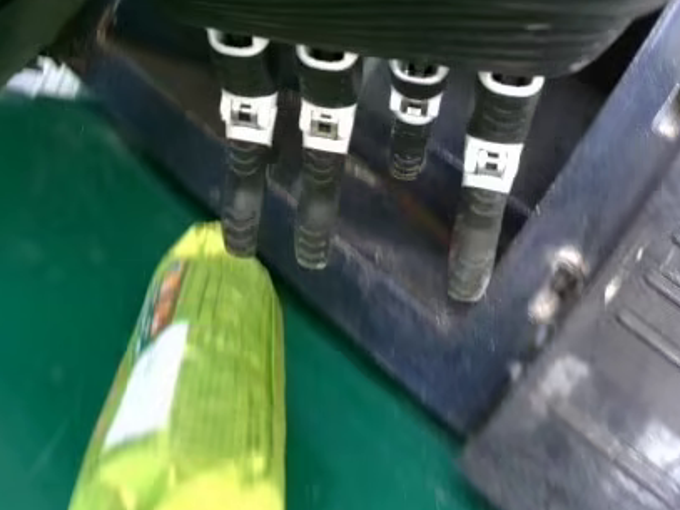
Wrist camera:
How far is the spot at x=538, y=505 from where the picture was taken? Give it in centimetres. Approximately 22.3 centimetres.
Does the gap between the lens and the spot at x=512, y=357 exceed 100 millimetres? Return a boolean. true
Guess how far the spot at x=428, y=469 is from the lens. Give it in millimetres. Estimated at 255 millimetres.
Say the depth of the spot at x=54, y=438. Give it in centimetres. Depth: 15.9 centimetres.
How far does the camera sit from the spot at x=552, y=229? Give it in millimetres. It's 245 millimetres away.
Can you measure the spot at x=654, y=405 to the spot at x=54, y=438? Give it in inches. It comes to 7.7 inches.
